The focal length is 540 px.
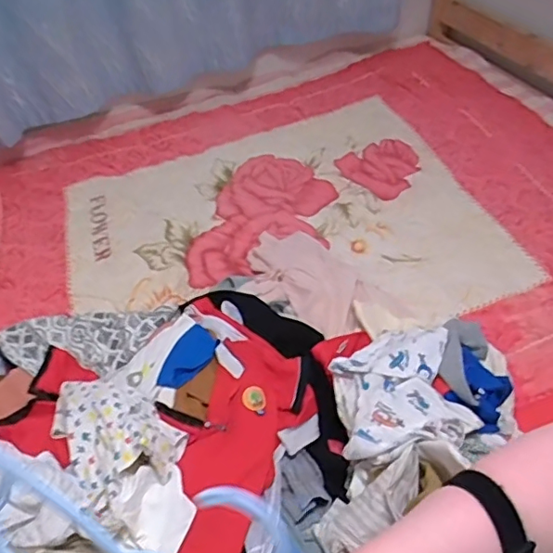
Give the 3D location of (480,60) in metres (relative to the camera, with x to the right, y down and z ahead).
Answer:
(0.706, -0.748, 1.876)

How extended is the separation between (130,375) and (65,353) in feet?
0.618

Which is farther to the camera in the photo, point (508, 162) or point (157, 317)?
point (508, 162)

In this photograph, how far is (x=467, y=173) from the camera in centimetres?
156.1

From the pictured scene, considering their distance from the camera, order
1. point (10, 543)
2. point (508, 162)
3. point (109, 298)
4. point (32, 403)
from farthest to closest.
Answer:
1. point (508, 162)
2. point (109, 298)
3. point (32, 403)
4. point (10, 543)

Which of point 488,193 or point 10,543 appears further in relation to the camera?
point 488,193

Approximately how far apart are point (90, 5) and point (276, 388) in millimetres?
1234

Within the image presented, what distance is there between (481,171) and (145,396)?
3.701 feet

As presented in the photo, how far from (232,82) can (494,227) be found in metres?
1.047

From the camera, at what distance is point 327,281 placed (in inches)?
49.48

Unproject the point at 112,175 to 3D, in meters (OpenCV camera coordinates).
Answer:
(-0.516, -0.317, 1.706)

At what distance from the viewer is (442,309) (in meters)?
1.250

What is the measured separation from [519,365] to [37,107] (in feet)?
5.045

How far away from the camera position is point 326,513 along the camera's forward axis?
0.915 m

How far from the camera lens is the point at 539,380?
43.83 inches

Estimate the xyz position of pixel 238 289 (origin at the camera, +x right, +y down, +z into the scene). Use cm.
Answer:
(-8.9, 3.2, 128.4)

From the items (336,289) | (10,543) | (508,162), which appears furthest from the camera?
(508,162)

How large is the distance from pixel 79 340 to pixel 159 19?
103.7cm

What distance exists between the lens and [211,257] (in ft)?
4.673

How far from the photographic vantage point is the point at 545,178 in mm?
1504

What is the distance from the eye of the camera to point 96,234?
1.532 meters

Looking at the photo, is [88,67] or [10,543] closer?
[10,543]

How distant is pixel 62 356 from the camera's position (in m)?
1.173
